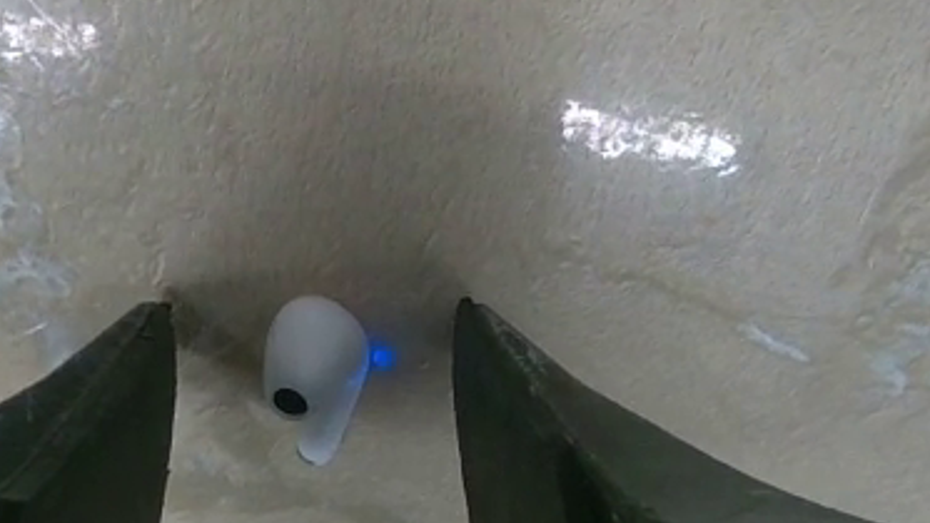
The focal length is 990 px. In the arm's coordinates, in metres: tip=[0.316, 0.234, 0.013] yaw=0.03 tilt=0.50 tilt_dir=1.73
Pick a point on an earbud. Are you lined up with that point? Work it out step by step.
Earbud: pixel (315, 354)
Going straight down, the gripper lands at: (312, 324)
Gap right in the image ~ 0.001 m
Gap up in the image ~ -0.004 m
Image right, in the arm's axes = (cos(yaw), sin(yaw)) = (cos(0.03), sin(0.03)) = (1.000, 0.030)
Image up, in the arm's axes = (-sin(yaw), cos(yaw)) = (-0.030, 1.000)
Move = gap right * image right + gap up * image up = 0.001 * (1.000, 0.030) + (-0.004) * (-0.030, 1.000) = (0.001, -0.004) m
Goal = tip + move = (0.316, 0.234) + (0.001, -0.004) = (0.317, 0.230) m
Distance to move = sqrt(0.001**2 + (-0.004)**2) = 0.004 m
Lined up (within 0.02 m)? 0.004 < 0.02, so yes
